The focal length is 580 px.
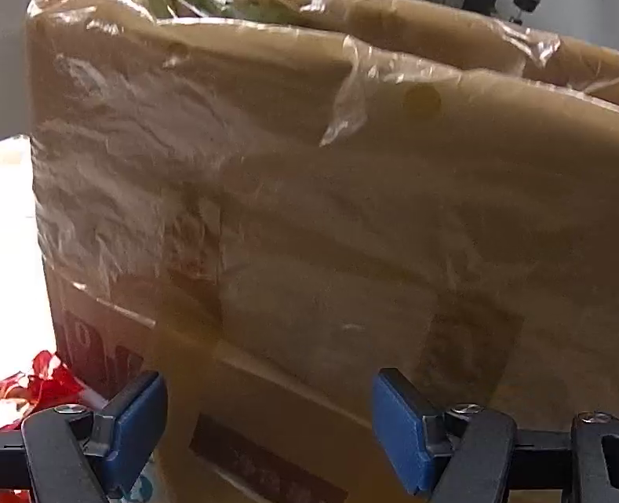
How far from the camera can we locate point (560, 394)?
173 millimetres

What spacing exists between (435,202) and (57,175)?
0.599ft

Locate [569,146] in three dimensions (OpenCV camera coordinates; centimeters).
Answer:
(6.9, -2.7, 14.2)

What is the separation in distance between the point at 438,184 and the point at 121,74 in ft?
0.407

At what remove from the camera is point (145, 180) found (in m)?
0.226

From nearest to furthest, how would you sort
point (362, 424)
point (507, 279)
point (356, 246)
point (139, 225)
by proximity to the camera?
point (507, 279), point (356, 246), point (362, 424), point (139, 225)

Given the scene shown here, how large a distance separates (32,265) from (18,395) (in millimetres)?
163

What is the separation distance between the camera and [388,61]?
0.164 metres

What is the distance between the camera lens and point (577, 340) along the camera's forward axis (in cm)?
16.4

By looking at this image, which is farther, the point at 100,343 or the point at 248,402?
the point at 100,343

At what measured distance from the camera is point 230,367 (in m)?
0.236

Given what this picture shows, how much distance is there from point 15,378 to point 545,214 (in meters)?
0.298

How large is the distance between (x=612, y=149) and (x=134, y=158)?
0.567 ft

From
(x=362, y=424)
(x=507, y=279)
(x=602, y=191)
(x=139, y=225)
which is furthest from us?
(x=139, y=225)

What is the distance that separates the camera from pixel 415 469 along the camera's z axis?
0.094 m

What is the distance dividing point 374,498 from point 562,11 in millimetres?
1343

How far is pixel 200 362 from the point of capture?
0.790 ft

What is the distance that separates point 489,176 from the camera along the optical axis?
155 millimetres

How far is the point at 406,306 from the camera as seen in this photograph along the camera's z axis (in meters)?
0.188

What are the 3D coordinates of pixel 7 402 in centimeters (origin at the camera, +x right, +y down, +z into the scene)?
(-16.6, 8.4, 28.7)

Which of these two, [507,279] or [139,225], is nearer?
[507,279]

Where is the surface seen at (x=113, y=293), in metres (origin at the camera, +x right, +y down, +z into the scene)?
(-0.092, 0.020, 0.266)

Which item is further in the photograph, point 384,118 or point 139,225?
point 139,225
